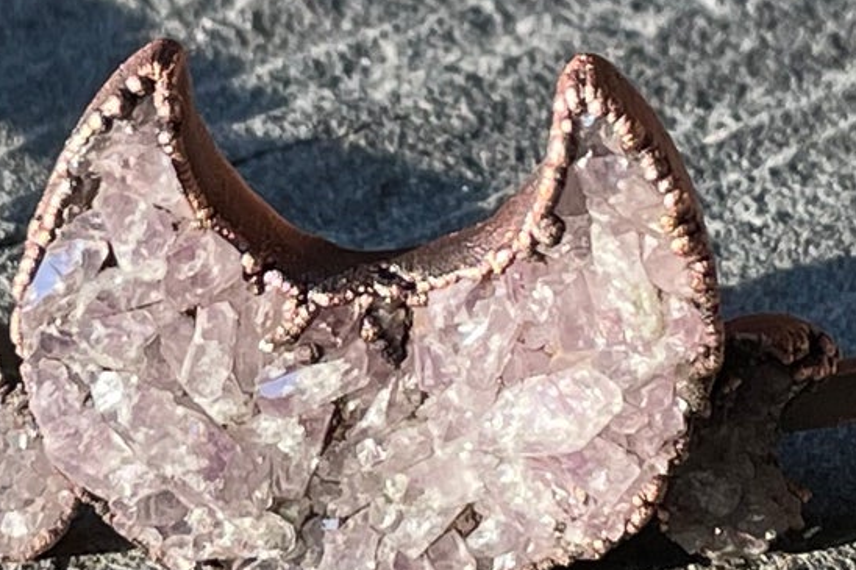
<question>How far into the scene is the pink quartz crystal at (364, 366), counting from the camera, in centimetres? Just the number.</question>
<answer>24</answer>
